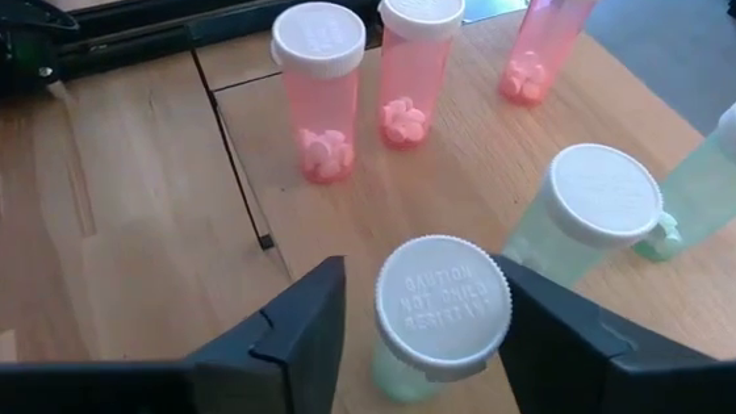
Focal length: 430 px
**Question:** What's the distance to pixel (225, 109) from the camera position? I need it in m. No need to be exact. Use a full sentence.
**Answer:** As far as I can tell, pixel (225, 109) is 0.18 metres from the camera.

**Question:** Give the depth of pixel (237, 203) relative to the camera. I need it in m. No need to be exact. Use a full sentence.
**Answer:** From where the picture was taken, pixel (237, 203) is about 0.33 metres away.

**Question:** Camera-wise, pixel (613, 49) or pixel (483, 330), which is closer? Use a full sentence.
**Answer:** Comparing pixel (613, 49) with pixel (483, 330), the nearer to the camera is pixel (483, 330).

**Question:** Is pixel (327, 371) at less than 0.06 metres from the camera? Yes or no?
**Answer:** No.

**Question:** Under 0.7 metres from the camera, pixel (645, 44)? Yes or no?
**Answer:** No.

